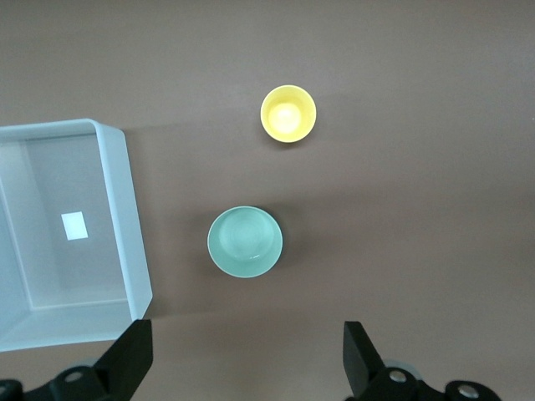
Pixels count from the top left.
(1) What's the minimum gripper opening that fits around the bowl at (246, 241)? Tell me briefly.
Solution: Somewhere near 12.5 cm.
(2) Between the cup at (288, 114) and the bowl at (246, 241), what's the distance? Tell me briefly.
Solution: Around 22.7 cm, point to point.
